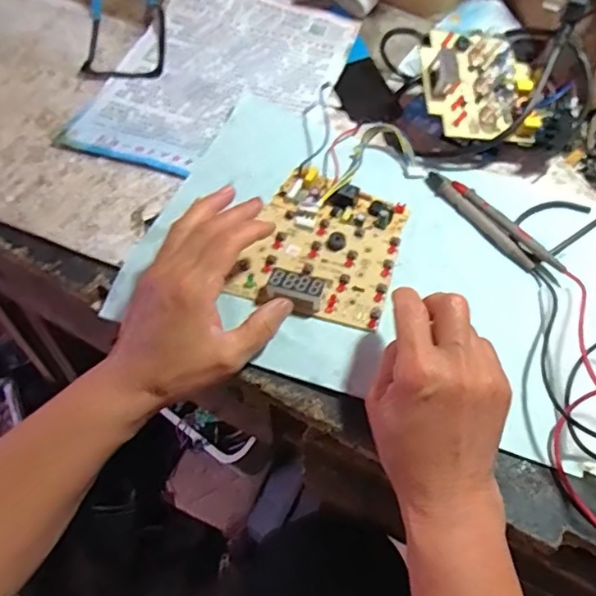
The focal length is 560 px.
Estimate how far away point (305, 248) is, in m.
0.434
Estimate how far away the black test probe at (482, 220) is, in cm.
49.0
